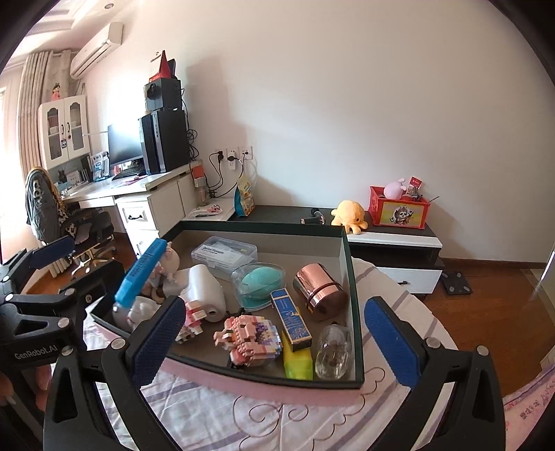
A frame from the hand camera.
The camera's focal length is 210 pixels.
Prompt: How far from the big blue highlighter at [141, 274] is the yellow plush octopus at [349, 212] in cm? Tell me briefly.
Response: ~96.3 cm

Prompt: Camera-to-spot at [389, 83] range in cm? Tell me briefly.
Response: 85.2 cm, roughly.

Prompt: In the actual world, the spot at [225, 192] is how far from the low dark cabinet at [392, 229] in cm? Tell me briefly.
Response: Approximately 105.7 cm.

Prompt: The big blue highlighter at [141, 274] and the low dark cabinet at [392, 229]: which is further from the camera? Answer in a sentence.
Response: I think the low dark cabinet.

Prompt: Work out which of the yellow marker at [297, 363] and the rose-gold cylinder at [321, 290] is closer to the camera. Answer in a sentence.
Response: It looks like the yellow marker is nearer.

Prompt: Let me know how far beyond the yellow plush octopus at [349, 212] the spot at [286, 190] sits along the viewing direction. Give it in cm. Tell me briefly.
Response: Something like 31.7 cm.

